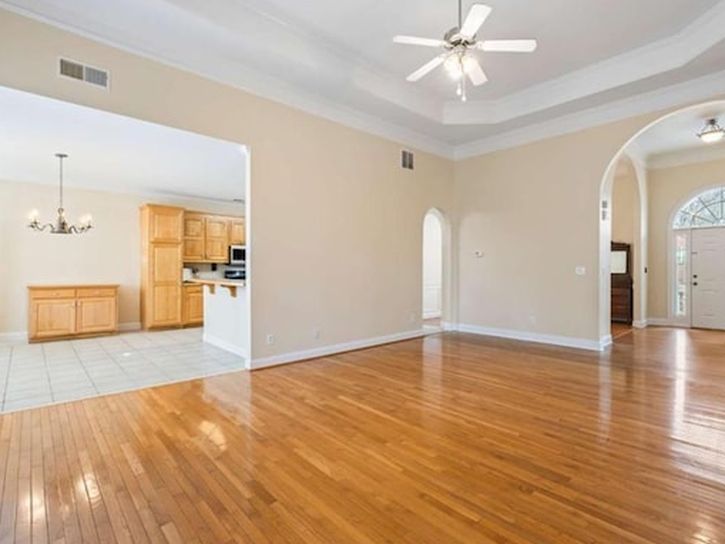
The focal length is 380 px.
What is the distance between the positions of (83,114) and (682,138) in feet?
29.7

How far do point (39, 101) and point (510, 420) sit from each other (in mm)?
4943

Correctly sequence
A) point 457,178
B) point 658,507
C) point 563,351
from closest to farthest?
point 658,507
point 563,351
point 457,178

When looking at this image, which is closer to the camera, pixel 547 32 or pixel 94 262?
pixel 547 32

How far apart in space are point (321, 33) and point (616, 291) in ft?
24.7

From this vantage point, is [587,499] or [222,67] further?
[222,67]

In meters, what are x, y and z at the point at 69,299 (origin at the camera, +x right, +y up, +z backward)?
(-5.18, -0.49, -6.77)

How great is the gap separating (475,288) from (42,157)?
722cm

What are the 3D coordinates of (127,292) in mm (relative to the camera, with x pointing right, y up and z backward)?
(-4841, -424, -7875)

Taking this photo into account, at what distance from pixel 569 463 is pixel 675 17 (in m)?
4.52

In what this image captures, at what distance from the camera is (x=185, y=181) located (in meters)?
7.04

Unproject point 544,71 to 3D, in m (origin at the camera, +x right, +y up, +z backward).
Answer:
(2.42, 2.65, -4.90)

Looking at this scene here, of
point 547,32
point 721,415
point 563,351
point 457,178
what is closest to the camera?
point 721,415

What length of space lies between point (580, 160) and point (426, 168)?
2415 mm

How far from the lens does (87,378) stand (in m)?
4.34

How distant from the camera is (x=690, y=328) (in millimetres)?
7340

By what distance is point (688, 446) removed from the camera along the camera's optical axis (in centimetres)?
255

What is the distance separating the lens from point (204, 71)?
4093mm

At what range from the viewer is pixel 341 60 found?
4.55 metres

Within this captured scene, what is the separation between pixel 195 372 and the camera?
454 centimetres

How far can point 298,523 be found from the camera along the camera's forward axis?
1861mm

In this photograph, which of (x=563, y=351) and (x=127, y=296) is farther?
(x=127, y=296)

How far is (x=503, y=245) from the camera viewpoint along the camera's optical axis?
6.51m
